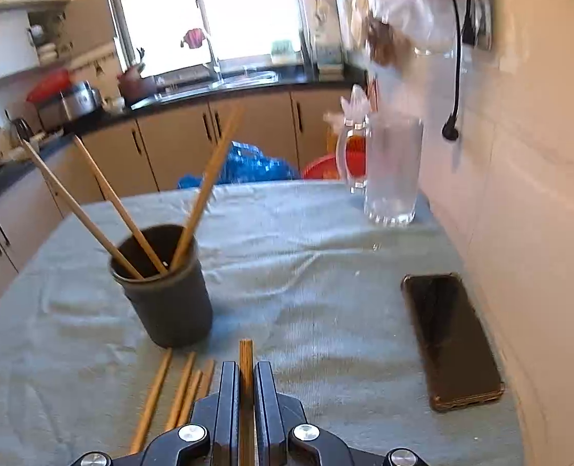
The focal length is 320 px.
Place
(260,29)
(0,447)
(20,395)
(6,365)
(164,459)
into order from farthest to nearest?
(260,29)
(6,365)
(20,395)
(0,447)
(164,459)

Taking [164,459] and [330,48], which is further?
[330,48]

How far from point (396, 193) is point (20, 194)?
1354 mm

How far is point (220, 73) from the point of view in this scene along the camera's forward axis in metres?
1.694

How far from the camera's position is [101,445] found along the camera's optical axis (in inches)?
7.69

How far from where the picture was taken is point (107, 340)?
0.978 ft

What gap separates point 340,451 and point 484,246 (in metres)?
0.576

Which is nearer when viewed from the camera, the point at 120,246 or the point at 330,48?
the point at 120,246

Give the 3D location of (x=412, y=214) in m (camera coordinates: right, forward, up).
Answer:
(0.192, 0.454, 0.034)

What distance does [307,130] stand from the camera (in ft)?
4.650

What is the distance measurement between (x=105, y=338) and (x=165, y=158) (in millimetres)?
1346

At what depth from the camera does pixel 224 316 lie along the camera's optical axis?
325 millimetres

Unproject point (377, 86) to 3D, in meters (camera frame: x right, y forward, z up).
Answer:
(0.372, 1.130, 0.596)

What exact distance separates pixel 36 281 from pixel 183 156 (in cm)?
118.3

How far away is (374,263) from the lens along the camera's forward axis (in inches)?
15.13

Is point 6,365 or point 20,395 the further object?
point 6,365

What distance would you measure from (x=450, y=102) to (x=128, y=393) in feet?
2.475

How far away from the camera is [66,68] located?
157.2 cm

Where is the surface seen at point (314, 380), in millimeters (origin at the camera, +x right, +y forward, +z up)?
(27, 257, -129)

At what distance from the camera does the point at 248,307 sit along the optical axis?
1.100 feet

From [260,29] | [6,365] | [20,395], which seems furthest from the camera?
[260,29]

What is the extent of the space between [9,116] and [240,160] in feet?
5.465

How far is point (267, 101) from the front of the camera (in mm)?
1344
